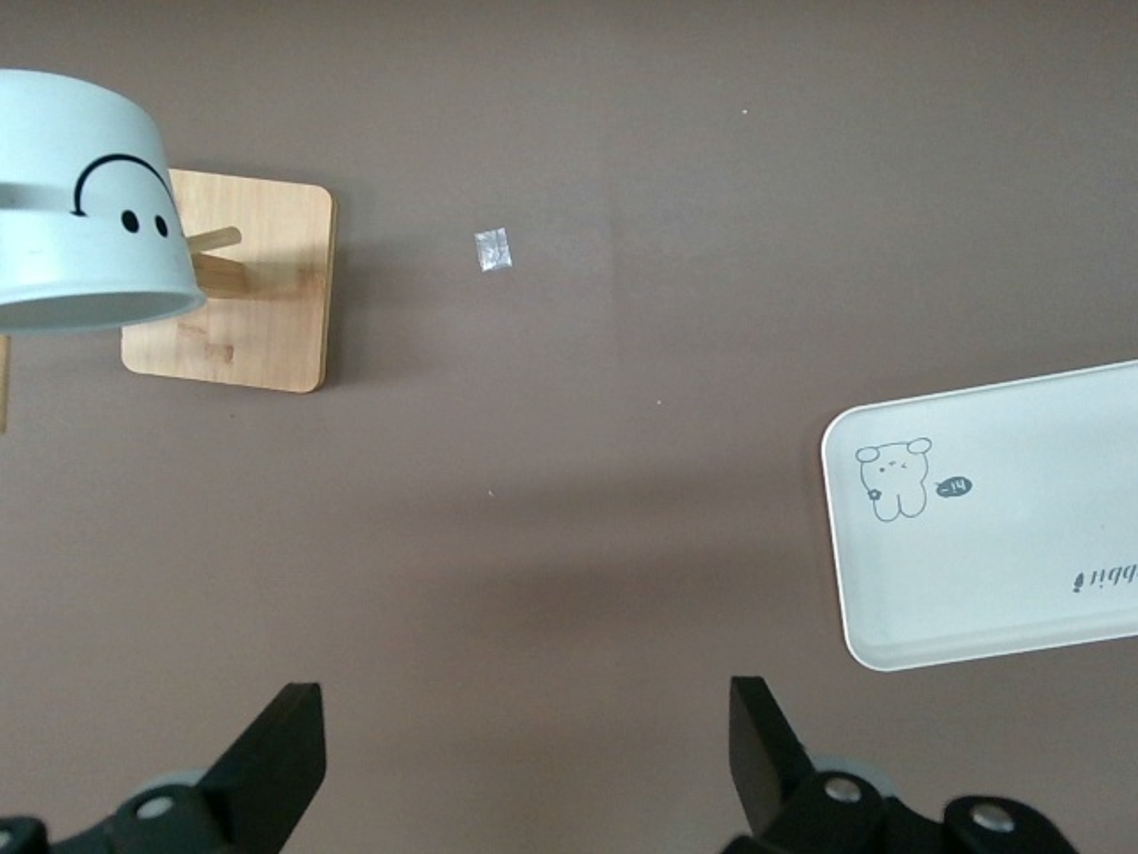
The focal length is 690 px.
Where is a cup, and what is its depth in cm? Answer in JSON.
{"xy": [79, 214], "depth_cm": 26.3}
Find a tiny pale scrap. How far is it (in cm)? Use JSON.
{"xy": [493, 251], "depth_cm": 53.1}
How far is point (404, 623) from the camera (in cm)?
56.9
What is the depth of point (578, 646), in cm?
56.7
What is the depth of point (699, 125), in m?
0.515
